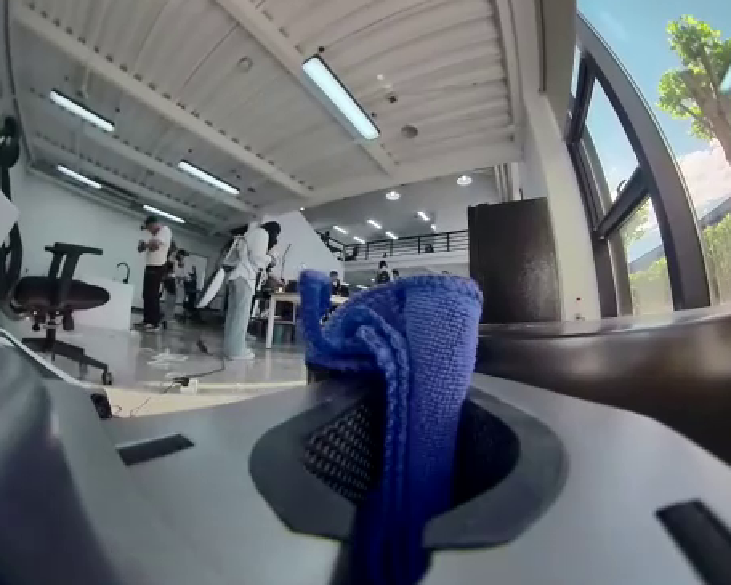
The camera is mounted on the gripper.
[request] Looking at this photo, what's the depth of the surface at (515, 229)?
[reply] 0.95 metres
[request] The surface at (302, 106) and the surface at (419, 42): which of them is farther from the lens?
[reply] The surface at (302, 106)
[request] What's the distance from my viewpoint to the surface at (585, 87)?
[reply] 0.77 metres
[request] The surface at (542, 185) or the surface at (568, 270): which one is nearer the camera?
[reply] The surface at (568, 270)
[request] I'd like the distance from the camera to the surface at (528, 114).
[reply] 1.53 metres
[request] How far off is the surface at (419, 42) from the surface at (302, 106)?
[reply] 1.63 metres
